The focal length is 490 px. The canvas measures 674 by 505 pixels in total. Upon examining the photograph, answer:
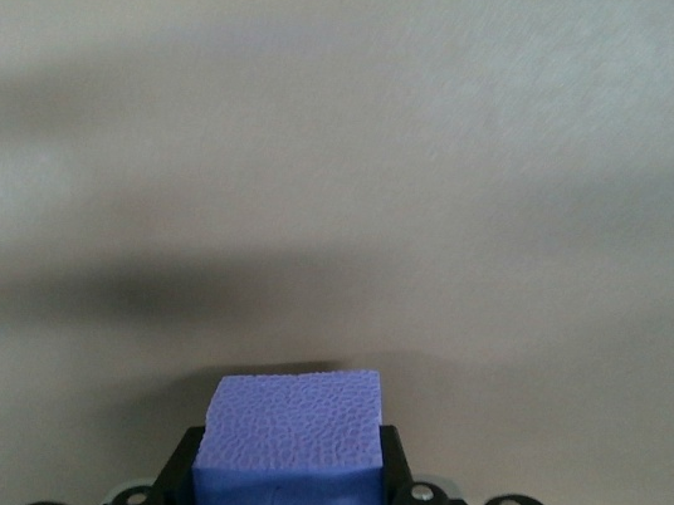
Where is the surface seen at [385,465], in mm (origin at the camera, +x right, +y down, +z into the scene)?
(13, 57, 129)

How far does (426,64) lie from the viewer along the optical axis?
0.643ft

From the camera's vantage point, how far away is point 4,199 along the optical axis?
0.22 meters

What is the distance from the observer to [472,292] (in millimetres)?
209

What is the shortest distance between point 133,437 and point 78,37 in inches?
7.16

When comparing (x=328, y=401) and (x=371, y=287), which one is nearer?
(x=328, y=401)

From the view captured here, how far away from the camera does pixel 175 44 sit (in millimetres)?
201

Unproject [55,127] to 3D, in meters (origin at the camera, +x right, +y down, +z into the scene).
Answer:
(-0.123, -0.055, 0.210)

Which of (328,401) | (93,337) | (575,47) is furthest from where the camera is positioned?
(93,337)

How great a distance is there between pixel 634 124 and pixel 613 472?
0.496ft

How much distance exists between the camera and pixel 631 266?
203mm

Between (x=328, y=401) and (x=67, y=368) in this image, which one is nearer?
(x=328, y=401)

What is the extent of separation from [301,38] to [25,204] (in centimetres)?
14.3

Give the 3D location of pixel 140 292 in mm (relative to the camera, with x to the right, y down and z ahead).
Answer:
(-89, 18, 217)

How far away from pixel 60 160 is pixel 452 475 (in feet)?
0.74

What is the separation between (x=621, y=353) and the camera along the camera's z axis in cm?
20.8

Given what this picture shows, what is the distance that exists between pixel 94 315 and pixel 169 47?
4.86 inches

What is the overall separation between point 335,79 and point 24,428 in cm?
22.2

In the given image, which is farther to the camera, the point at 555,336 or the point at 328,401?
the point at 555,336

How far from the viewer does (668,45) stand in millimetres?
190

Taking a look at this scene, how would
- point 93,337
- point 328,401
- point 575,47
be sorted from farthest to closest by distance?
point 93,337 → point 575,47 → point 328,401

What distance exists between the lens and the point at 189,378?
22.1cm

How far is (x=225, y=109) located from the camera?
20.4 centimetres
